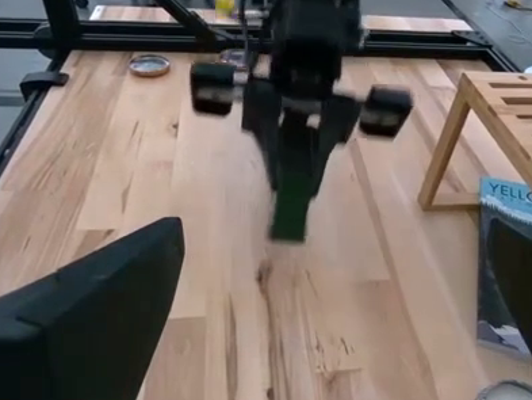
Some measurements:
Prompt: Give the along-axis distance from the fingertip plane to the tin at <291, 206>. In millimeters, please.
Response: 207

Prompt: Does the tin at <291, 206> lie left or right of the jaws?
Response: left

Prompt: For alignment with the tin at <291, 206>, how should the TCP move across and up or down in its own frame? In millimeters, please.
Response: left by 17 / down by 93

